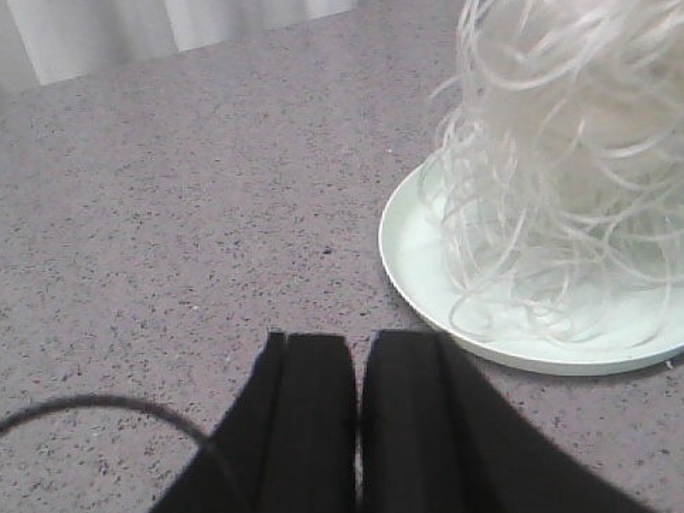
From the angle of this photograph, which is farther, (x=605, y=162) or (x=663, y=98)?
(x=605, y=162)

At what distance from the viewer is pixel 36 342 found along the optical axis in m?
0.375

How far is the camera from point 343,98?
53.0 cm

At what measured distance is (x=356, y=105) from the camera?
0.518m

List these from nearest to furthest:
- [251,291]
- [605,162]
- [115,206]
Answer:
[605,162] < [251,291] < [115,206]

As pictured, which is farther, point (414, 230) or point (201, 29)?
point (201, 29)

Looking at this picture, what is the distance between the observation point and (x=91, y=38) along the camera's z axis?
635 mm

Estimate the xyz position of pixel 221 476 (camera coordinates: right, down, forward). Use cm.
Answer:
(-1.3, 2.4, 7.9)

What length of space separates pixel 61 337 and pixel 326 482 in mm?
327

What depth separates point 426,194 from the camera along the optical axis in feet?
1.325

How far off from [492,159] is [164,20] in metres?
0.435

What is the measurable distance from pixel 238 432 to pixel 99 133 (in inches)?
19.64

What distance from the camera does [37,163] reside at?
1.704 feet

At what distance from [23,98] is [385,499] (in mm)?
622

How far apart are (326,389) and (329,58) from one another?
1.712 ft

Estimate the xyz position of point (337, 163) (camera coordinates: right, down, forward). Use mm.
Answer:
(-3, -62, 462)

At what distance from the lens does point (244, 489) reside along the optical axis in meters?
0.077

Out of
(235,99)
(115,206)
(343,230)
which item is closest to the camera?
(343,230)

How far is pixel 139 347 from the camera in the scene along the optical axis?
360 mm

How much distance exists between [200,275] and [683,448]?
0.254 meters

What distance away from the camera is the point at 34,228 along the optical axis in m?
0.455

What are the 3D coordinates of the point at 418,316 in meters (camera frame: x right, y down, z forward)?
(0.038, 0.030, 0.344)

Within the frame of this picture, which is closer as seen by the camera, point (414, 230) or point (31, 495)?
point (31, 495)
